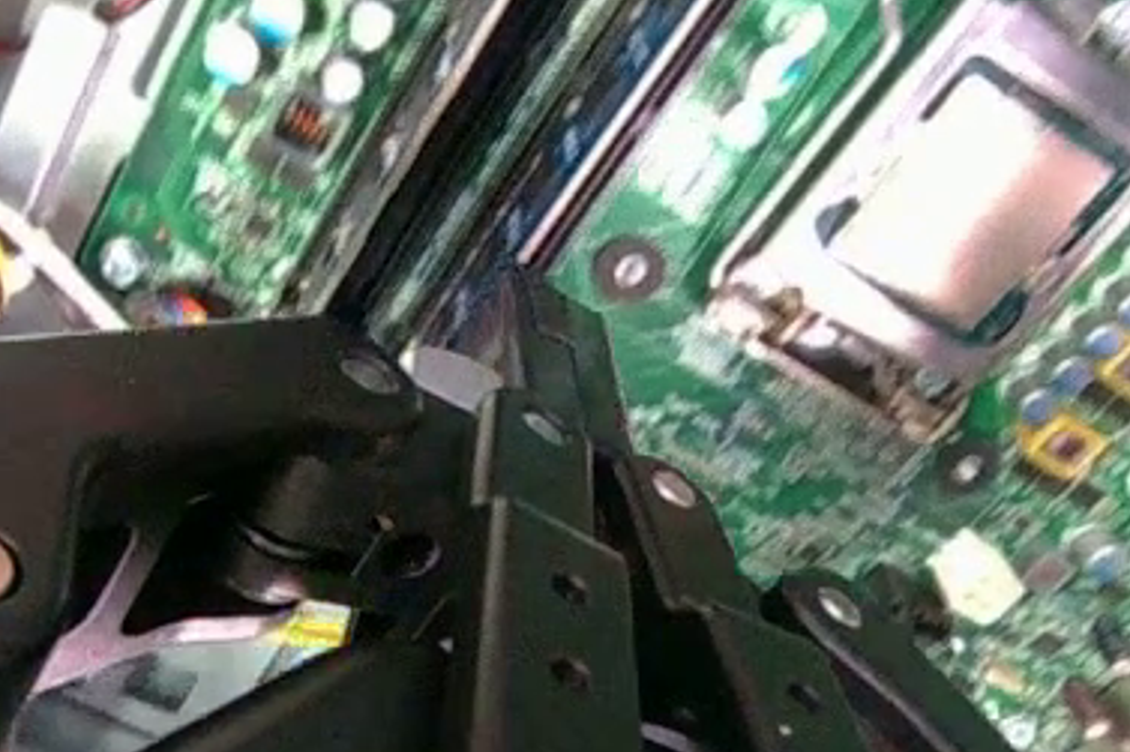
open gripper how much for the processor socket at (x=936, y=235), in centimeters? Best guess: 6.5 centimeters.
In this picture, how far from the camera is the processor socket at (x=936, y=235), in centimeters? Maybe 18.8 centimeters.
